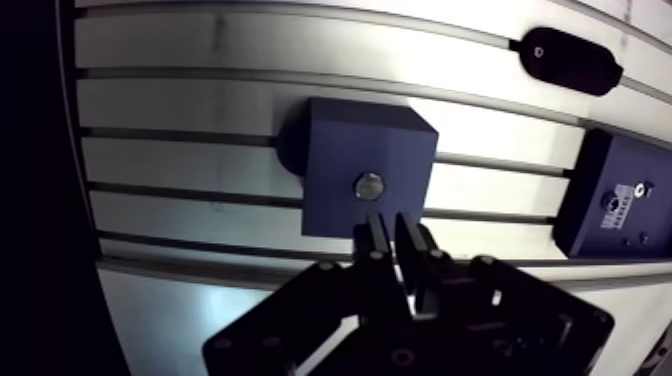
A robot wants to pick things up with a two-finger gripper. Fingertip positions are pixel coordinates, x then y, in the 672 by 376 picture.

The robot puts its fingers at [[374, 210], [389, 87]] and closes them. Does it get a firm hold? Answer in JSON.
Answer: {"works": true}

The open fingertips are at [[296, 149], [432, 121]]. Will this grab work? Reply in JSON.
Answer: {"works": true}

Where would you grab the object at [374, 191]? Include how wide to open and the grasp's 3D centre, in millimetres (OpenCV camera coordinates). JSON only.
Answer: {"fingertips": [[376, 84], [379, 209]], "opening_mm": 87, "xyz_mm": [37, -27, 247]}

